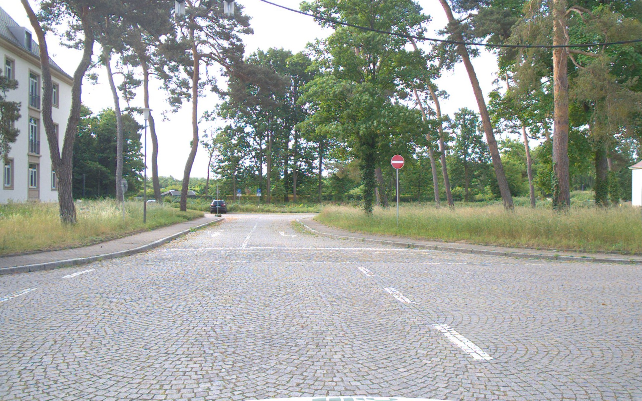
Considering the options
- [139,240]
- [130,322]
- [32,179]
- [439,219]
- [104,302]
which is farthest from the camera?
[32,179]

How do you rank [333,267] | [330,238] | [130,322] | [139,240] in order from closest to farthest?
[130,322] → [333,267] → [139,240] → [330,238]

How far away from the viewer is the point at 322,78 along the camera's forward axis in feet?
88.3

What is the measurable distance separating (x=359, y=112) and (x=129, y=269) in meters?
17.7

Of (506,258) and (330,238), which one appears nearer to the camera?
(506,258)

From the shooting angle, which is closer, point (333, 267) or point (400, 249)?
point (333, 267)

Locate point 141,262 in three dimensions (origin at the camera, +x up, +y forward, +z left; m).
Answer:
(-1.55, 13.37, 4.57)

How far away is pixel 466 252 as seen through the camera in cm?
1720

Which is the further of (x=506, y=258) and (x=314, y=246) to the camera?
(x=314, y=246)

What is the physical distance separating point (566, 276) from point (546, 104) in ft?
53.8

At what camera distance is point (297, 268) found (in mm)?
11966

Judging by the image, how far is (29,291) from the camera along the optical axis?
885 cm

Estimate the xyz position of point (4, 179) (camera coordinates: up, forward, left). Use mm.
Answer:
(1180, 38534, 22941)

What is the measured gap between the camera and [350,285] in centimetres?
967

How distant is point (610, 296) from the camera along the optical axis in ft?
28.7

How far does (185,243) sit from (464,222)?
1037 cm

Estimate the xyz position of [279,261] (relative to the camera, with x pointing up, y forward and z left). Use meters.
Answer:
(-1.52, 13.47, 1.16)

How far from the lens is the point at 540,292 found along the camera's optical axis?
30.2 feet

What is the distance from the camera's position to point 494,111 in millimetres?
30377

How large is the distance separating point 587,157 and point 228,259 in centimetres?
2432

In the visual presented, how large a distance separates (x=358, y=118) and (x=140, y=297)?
2040cm

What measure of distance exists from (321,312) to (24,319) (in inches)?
148

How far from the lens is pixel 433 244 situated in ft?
62.2
